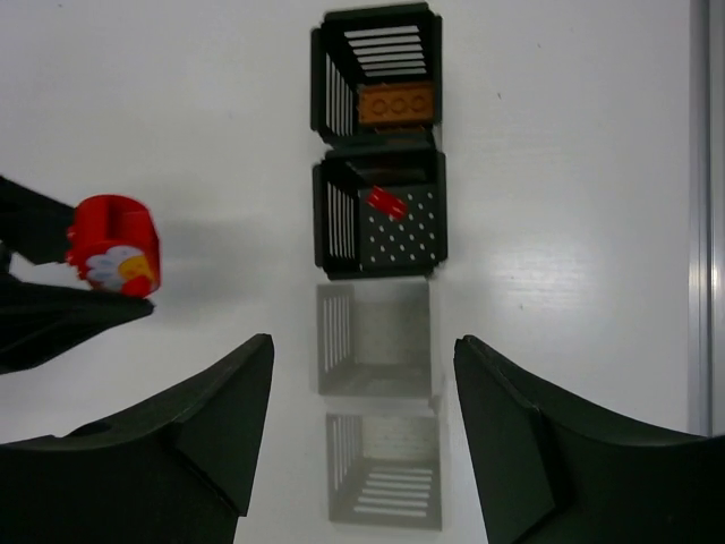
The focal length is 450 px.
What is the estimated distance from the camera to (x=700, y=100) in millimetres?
336

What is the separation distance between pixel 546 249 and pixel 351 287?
0.538ft

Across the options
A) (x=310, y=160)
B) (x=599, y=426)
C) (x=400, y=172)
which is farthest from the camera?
(x=310, y=160)

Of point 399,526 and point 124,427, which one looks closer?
point 124,427

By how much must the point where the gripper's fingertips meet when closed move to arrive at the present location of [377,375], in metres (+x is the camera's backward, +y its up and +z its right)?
(-0.212, -0.058, 0.009)

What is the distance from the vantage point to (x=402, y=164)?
0.311m

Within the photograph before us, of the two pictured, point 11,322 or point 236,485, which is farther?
point 11,322

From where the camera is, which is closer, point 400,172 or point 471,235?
point 400,172

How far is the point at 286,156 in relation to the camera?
405 mm

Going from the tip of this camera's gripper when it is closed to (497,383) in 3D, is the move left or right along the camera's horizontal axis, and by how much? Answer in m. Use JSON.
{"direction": "right", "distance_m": 0.031}

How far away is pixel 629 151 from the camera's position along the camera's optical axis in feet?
1.136

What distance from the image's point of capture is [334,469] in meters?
0.306

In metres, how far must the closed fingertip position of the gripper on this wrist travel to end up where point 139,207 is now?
0.179

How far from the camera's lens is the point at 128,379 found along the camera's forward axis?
1.457 feet

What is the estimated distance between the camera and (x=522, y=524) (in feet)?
0.283

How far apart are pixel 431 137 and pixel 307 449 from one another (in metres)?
0.293

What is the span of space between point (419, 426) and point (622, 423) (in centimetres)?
32.4

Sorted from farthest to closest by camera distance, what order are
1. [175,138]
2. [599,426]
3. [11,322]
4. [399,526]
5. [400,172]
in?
1. [175,138]
2. [400,172]
3. [399,526]
4. [11,322]
5. [599,426]

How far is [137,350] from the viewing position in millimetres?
441

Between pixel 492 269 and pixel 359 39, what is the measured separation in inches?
7.95

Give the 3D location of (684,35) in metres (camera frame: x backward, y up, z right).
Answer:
(-0.337, 0.185, 0.240)

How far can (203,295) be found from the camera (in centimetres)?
42.5

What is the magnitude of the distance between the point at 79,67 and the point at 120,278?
332 mm

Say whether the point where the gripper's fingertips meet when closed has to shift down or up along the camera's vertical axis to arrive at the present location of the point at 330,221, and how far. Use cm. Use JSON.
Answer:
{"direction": "up", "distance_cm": 5.9}

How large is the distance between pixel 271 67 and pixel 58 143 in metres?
0.244

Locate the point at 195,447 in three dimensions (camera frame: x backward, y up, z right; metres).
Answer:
(-0.083, -0.032, -0.033)

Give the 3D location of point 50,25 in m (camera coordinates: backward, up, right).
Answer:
(-0.457, 0.261, -0.332)
